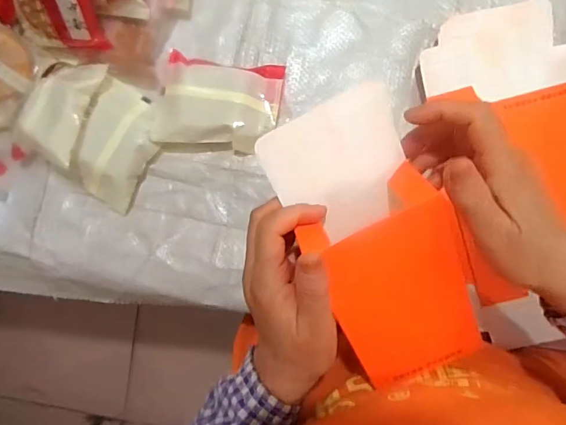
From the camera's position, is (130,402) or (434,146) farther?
(130,402)

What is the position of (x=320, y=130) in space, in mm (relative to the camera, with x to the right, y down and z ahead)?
(25, -55, 304)

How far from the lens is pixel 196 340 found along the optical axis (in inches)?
45.60

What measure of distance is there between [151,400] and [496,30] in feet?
3.506

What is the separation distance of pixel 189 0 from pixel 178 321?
2.857 feet

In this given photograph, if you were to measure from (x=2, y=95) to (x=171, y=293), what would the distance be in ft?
0.898

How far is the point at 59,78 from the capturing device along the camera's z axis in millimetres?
449

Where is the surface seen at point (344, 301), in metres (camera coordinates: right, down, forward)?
(0.042, 0.061, 0.312)

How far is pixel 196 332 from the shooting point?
3.813 feet

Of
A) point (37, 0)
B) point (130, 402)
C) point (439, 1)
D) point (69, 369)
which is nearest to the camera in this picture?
point (37, 0)

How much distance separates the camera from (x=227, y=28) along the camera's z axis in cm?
46.9

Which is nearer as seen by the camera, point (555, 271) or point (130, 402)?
point (555, 271)

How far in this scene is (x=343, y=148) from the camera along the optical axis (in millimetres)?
310

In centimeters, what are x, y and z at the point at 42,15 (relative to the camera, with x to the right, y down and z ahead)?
(-23.1, -18.9, 41.2)

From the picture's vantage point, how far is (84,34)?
43.2cm

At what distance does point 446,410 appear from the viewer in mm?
268

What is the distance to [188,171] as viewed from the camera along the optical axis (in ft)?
1.533

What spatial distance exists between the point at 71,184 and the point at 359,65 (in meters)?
0.330

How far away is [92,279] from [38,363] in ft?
3.212

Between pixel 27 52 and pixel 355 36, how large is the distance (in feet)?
1.110

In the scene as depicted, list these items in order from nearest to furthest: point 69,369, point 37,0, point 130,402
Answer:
point 37,0, point 130,402, point 69,369

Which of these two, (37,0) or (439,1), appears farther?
(439,1)

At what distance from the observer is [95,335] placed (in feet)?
4.415
